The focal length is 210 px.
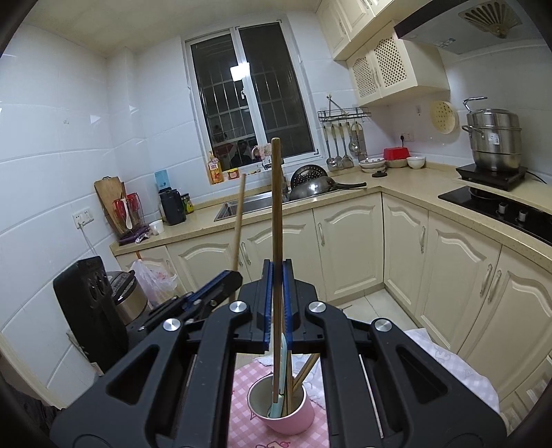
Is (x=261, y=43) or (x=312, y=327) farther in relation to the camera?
(x=261, y=43)

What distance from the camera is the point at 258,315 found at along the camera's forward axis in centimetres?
7.4

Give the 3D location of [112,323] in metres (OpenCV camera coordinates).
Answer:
(-0.124, 0.084, 0.107)

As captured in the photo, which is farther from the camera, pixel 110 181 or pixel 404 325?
pixel 110 181

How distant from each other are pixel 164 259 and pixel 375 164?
1.58 metres

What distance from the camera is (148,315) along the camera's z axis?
0.17 meters

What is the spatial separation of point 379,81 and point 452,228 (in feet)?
3.55

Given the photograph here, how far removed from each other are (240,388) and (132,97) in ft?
6.31

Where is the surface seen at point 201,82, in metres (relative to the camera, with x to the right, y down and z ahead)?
(-0.641, -1.090, 1.460)

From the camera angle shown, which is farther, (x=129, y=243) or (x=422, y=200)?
(x=129, y=243)

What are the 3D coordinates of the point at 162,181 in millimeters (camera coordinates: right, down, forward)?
(-884, -234, 1450)

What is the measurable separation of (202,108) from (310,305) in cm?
180.6

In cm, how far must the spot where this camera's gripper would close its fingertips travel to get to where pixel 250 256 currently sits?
107.0

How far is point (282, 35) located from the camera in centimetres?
139.0

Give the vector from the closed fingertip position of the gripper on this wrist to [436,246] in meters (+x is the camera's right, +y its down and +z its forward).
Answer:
(0.690, 0.113, 0.604)

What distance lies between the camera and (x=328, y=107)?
1.53 m

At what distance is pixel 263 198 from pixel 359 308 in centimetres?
102.1

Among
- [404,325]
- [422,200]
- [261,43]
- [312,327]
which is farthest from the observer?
[261,43]

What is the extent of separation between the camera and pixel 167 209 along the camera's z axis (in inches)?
51.06

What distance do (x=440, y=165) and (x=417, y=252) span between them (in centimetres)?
74.5

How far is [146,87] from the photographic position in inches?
51.16

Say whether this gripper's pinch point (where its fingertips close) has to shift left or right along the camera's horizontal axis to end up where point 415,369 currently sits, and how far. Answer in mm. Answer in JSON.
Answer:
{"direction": "right", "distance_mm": 41}

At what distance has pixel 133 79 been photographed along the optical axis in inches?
48.08

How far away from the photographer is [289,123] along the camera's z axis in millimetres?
1640

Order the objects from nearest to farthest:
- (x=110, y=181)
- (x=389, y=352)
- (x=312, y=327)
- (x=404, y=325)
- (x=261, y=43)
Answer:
(x=389, y=352), (x=312, y=327), (x=404, y=325), (x=110, y=181), (x=261, y=43)

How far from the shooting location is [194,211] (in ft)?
5.14

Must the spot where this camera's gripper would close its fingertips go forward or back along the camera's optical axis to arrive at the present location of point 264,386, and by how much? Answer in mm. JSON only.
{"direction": "forward", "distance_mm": 106}
